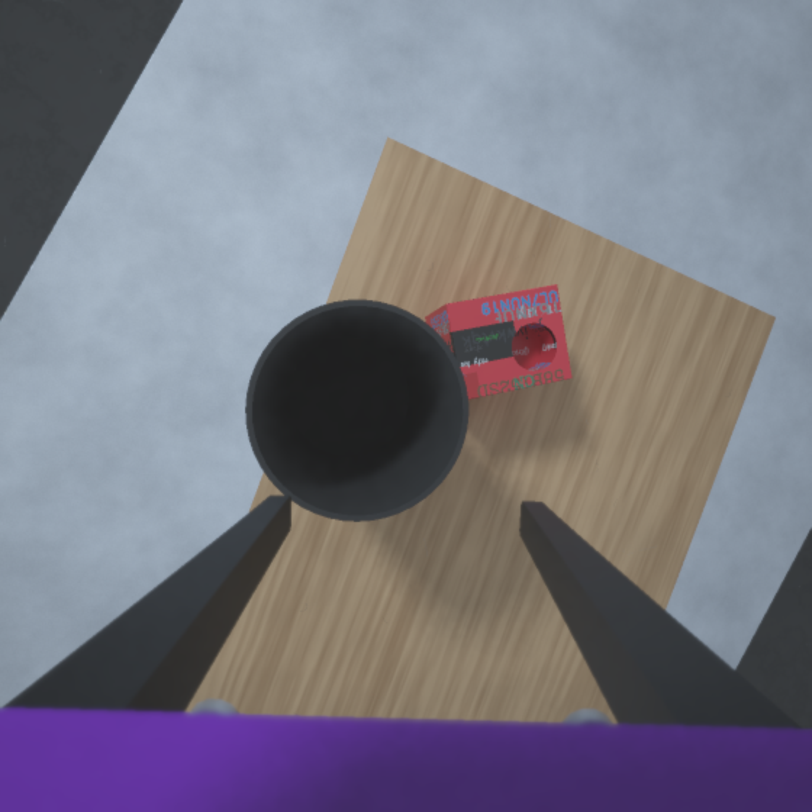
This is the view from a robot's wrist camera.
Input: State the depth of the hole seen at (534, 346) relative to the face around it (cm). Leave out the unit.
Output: 2.3
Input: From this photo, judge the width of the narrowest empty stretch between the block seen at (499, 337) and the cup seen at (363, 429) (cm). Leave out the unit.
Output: 1.8
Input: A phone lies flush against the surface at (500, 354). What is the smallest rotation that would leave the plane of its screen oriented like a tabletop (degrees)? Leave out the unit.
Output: 0
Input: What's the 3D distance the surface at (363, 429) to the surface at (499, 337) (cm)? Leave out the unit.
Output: 12.0
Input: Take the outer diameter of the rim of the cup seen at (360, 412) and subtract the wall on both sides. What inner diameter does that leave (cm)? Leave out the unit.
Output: 9.1
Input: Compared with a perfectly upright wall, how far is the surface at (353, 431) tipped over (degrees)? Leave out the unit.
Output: 90
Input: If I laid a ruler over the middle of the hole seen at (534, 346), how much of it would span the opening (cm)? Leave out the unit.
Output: 3.0
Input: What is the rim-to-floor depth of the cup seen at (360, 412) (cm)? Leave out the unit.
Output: 14.2
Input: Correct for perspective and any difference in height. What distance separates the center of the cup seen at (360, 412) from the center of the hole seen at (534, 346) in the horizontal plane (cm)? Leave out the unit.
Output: 11.8
